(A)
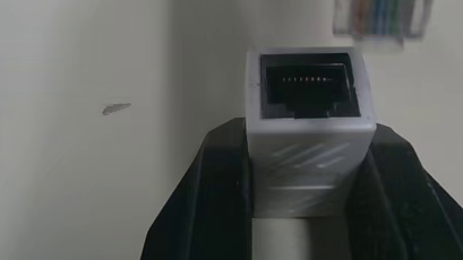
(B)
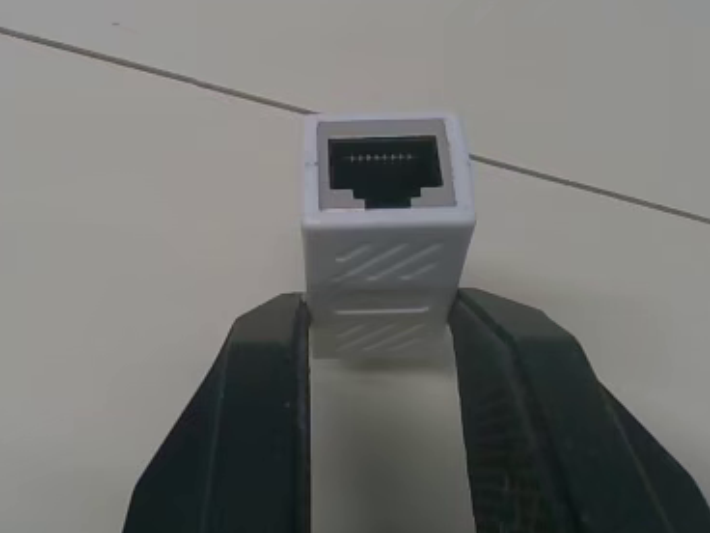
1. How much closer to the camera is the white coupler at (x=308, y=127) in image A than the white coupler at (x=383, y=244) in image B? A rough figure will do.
2 cm
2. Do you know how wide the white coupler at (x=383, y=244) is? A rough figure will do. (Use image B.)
2 cm
